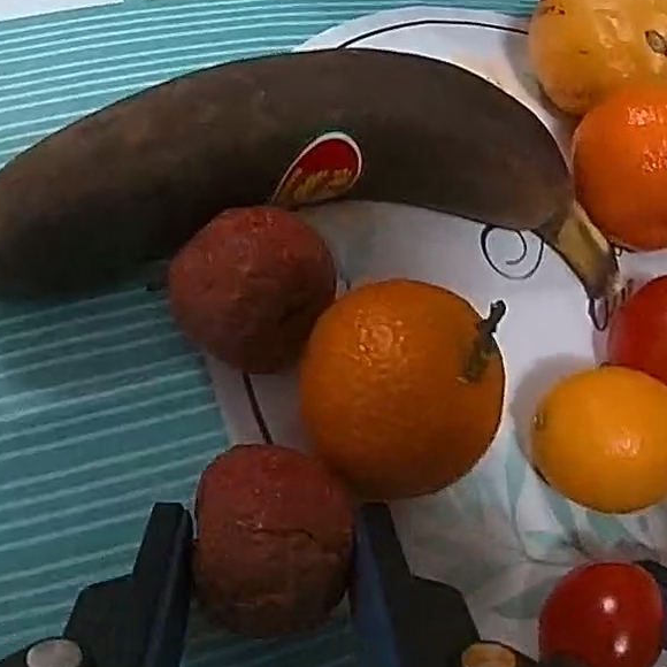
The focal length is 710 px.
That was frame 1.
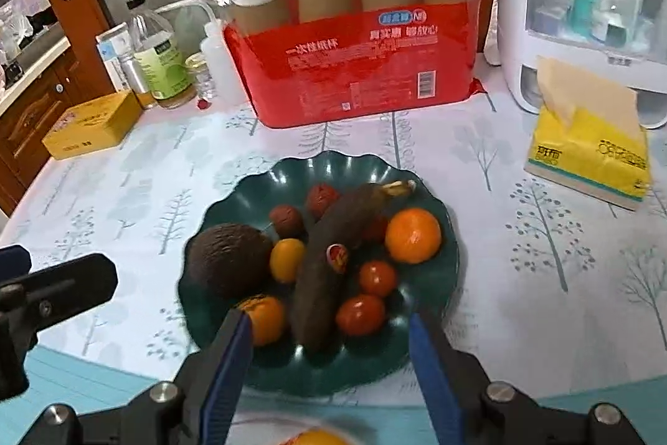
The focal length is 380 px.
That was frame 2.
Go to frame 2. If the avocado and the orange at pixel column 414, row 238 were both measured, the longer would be the avocado.
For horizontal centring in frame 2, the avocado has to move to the right.
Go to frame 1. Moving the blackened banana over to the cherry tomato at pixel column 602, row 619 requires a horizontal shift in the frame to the right.
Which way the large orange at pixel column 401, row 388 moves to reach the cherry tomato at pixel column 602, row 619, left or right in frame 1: right.
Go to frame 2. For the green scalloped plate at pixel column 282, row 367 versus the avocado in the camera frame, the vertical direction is down.
